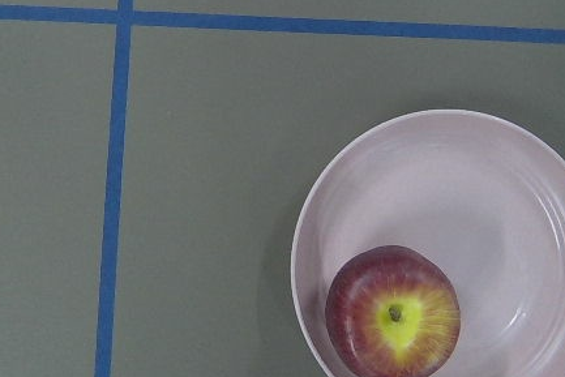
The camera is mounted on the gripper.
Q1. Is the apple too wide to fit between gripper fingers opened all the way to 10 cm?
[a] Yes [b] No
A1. b

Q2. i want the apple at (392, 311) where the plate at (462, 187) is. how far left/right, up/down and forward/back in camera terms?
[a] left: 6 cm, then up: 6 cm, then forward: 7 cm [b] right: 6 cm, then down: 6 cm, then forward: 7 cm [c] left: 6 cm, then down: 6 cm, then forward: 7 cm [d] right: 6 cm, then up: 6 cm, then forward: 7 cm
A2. d

